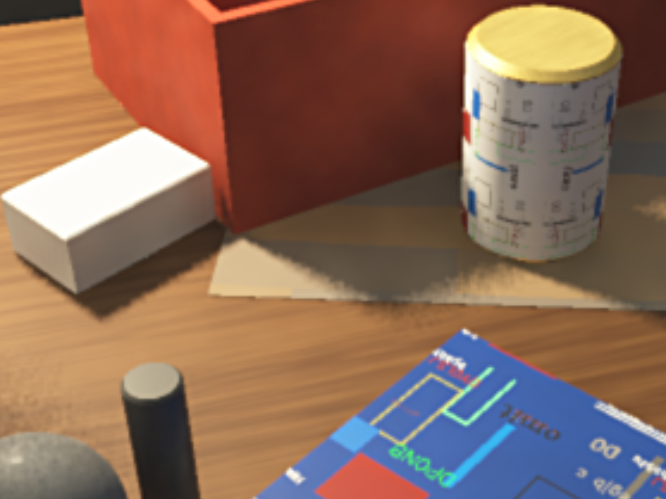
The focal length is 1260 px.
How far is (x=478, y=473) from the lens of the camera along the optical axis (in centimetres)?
49.4

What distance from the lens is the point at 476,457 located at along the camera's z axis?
0.50 m

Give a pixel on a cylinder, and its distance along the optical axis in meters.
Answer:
(161, 442), 0.477 meters

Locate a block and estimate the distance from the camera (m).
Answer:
(108, 208), 0.625 m

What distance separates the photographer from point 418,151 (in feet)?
2.29

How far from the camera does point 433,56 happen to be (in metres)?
0.67

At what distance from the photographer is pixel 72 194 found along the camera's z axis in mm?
636
